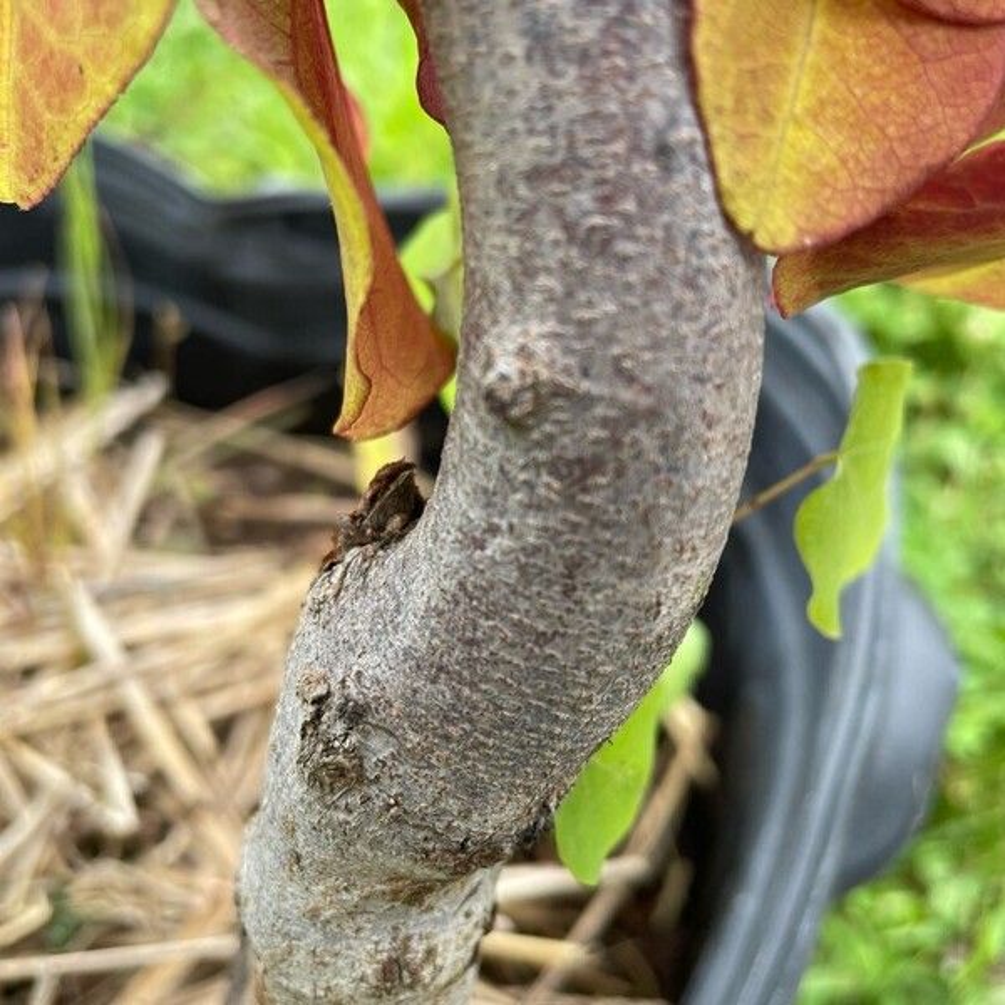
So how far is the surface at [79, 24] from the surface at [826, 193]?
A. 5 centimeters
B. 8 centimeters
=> B.
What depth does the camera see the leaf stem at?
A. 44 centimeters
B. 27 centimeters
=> B.
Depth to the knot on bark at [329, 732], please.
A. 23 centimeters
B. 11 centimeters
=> A.
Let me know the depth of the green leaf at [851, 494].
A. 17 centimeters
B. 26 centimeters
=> B.
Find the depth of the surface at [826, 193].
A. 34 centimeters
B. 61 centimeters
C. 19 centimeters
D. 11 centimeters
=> C.
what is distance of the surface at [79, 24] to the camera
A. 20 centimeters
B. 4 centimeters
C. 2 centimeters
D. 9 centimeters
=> A.
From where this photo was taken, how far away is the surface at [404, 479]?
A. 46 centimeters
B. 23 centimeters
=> B.
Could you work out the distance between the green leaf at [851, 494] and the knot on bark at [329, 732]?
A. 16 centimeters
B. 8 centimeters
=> B.
